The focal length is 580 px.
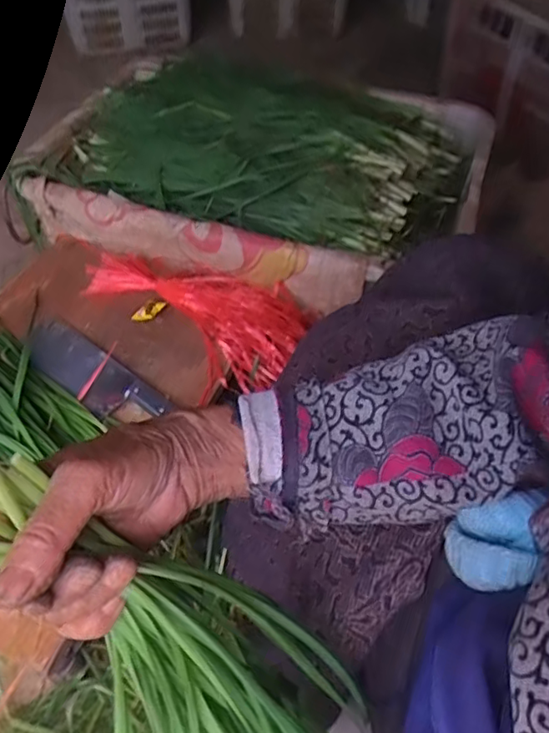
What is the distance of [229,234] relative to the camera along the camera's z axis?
77.5 centimetres

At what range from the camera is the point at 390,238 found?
80.5cm

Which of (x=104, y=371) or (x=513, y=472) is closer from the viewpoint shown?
(x=513, y=472)

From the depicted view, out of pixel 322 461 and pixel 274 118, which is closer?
pixel 322 461

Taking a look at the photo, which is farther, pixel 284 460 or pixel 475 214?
pixel 475 214

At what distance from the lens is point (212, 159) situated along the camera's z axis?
0.84m

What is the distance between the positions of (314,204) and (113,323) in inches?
12.69

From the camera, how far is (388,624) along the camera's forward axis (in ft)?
1.26

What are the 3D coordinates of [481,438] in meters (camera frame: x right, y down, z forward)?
(0.116, 0.041, 0.325)

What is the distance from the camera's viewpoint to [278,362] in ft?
2.49

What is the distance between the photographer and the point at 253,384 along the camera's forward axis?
735 millimetres

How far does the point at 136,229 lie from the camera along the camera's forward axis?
0.82m

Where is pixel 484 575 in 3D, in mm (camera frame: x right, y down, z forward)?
(121, 120, 332)

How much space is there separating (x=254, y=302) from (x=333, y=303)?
114 millimetres

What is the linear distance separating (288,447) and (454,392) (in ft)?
0.34

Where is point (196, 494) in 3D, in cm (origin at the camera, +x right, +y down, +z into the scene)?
(-4.3, 7.1, 32.2)

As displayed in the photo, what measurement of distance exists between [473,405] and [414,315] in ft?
0.53

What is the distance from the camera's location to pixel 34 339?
76.1 centimetres

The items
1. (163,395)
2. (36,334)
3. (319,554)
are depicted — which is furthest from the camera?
(36,334)

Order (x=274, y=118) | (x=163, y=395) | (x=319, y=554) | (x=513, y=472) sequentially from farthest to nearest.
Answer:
1. (x=274, y=118)
2. (x=163, y=395)
3. (x=319, y=554)
4. (x=513, y=472)

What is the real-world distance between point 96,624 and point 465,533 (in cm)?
21.4

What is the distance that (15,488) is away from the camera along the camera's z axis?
257 millimetres

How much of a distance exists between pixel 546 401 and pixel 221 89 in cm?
79.7
